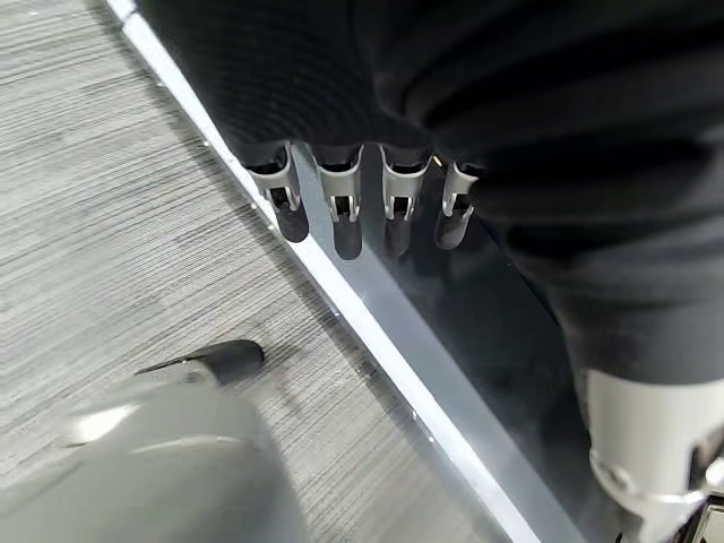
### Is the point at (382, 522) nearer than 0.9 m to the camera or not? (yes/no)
yes

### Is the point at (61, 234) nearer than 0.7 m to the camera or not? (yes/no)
yes

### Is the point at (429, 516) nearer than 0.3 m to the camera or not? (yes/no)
no

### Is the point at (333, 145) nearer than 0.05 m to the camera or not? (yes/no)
no

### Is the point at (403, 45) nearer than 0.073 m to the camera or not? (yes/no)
yes

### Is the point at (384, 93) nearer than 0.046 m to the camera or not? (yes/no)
no

